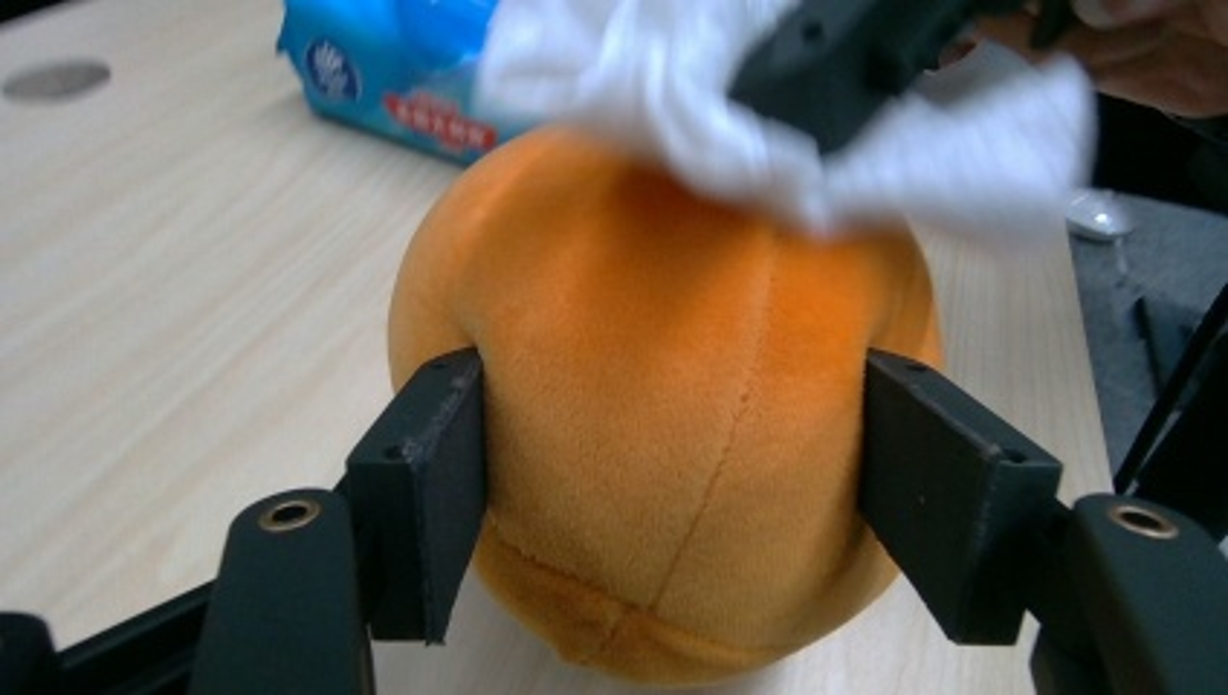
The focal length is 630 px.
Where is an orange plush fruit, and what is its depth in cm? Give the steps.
Position in the image: (670, 325)
Edges: (577, 660), (711, 202)
Apparent size = sqrt((711 - 577)^2 + (660 - 202)^2) = 477 px
True size: about 6.7 cm
Distance = focal length * true size / apparent size = 630 * 6.7 / 477 = 8.8 cm
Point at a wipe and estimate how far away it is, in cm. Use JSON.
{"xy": [965, 160], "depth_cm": 8.2}
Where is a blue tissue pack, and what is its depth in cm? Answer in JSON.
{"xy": [380, 53], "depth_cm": 27.2}
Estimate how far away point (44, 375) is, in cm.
20.8
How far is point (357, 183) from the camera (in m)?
0.288
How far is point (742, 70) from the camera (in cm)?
7.6
